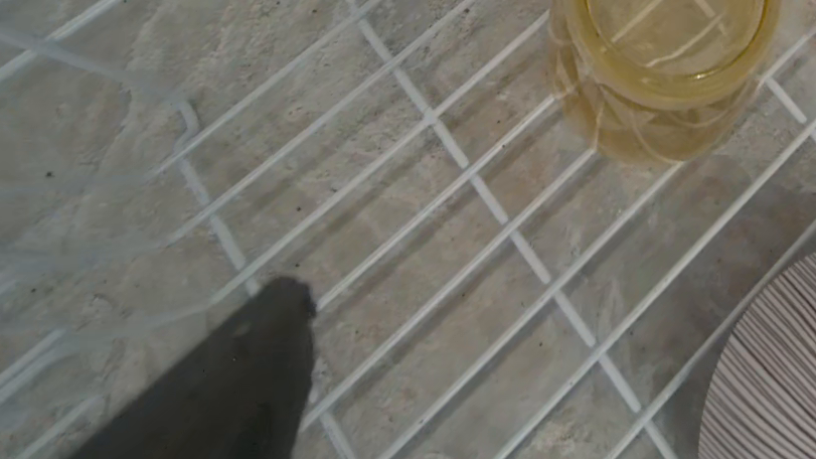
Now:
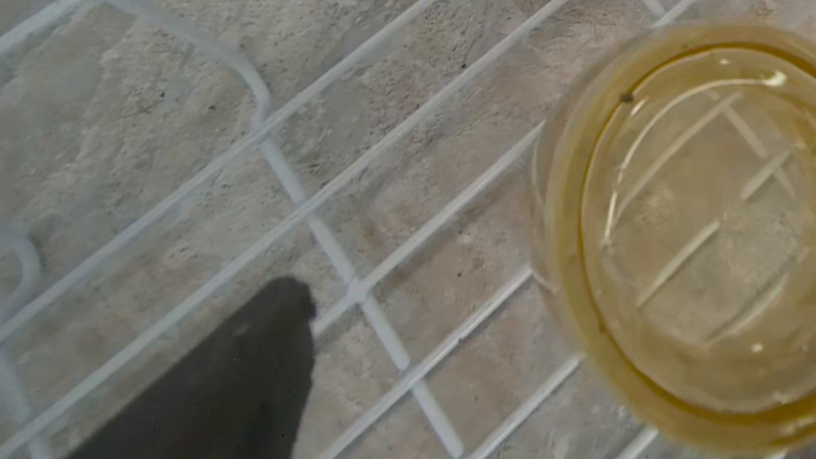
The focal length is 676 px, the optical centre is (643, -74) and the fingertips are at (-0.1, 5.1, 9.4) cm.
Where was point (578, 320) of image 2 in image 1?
[586, 39]
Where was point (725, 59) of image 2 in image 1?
out of view
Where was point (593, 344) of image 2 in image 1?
[594, 56]
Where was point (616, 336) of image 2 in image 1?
[606, 53]
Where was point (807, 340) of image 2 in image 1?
[715, 52]
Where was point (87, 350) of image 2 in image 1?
[231, 175]
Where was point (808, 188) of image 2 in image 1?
out of view
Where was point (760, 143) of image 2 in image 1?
out of view
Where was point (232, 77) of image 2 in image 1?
out of view
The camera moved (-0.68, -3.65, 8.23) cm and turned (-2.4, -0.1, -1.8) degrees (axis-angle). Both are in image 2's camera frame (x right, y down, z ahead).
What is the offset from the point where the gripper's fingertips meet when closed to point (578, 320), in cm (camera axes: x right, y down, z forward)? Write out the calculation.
In image 1: (586, 39)
Lens distortion: small
Corrected for the turn = (586, 39) rotated by (2.4, 0.1, 1.8) degrees = (584, 8)
Disparity in y = 8 − 320 = -312 px
Pixels from centre = 8 − (-74) = 82 px
Depth = (focal length × move down − pixels from centre × move ahead) ÷ disparity = (676 × (-3.65) − 82 × 8.23) ÷ (-312) = (-2467.4 − 674.86) ÷ (-312) = -3142.26 ÷ (-312) = 10.1 cm
Right of the camera ≈ -1.0 cm
Down from the camera ≈ 5.5 cm
Offset = (right, down, depth) − fingertips = (-1.0, 5.5, 10.1) − (-0.1, 5.1, 9.4) = (-0.9, 0.4, 0.7) cm
Between the fingers? yes
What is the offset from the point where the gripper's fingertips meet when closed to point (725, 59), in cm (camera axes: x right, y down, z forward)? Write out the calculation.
In image 1: out of view, so can't triangulate
Depth by eye ≈ 11.8 cm
Right of the camera = (x − centre x) × depth ÷ focal length = (725 − 643) × 11.8 ÷ 676 = 1.4 cm
Down from the camera = (y − centre y) × depth ÷ focal length = (59 − (-74)) × 11.8 ÷ 676 = 2.3 cm
Offset = (right, down, depth) − fingertips = (1.4, 2.3, 11.8) − (-0.1, 5.1, 9.4) = (1.5, -2.8, 2.4) cm
Between the fingers? no
